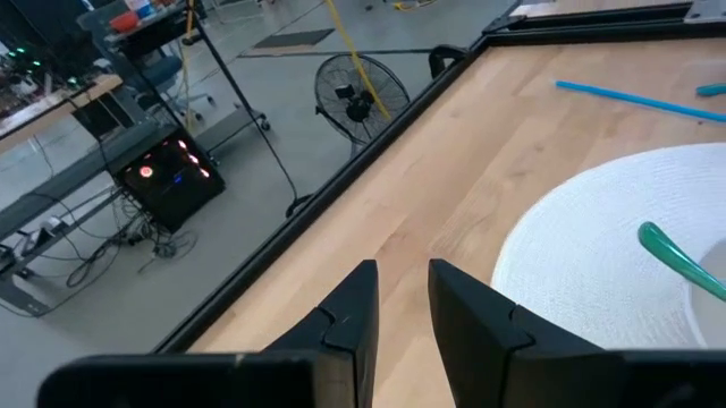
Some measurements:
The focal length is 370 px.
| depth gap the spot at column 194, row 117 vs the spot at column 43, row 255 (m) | 0.95 |
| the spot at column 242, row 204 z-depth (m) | 2.23 |
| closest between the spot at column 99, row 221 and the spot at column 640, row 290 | spot at column 640, row 290 |
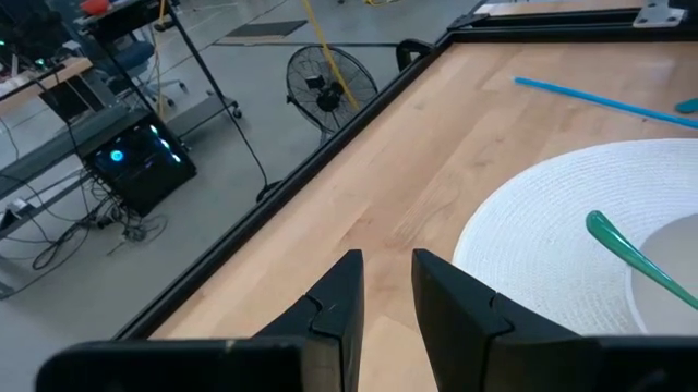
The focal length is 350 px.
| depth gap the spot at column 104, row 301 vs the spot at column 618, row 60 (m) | 1.26 |
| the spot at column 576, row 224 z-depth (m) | 0.32 |
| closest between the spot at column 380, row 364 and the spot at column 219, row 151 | spot at column 380, row 364 |
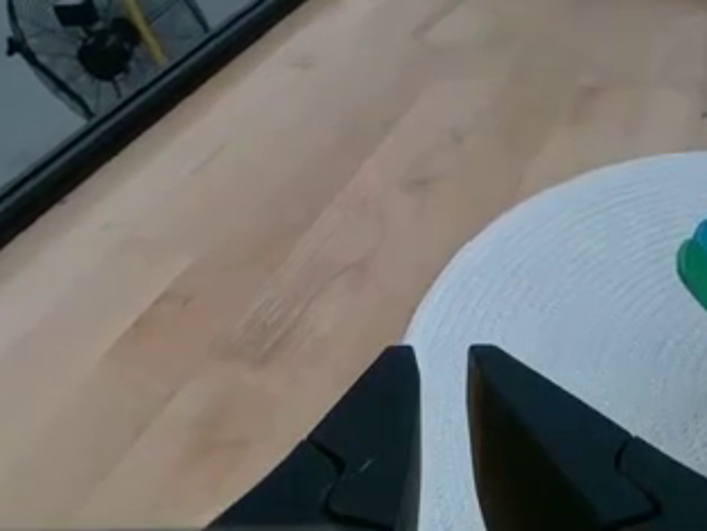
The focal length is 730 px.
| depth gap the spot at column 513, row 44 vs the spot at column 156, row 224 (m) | 0.11 |
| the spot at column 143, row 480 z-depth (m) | 0.30 |
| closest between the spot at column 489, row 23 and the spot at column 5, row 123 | spot at column 489, row 23 |
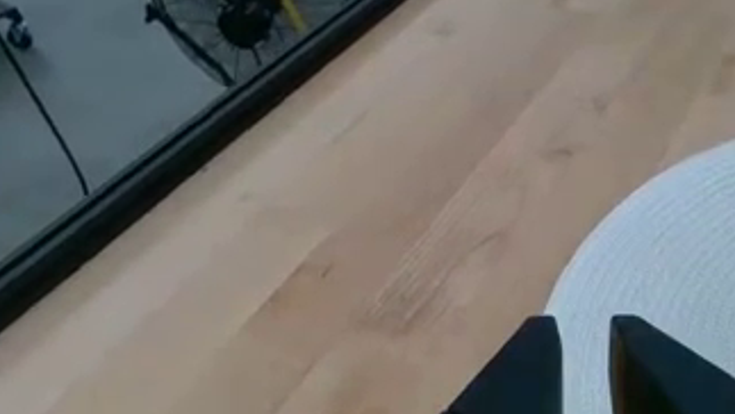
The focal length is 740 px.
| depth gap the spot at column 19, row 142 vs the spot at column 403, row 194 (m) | 1.87 |
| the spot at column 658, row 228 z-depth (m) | 0.35 |
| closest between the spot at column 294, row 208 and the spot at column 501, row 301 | spot at column 501, row 301 |
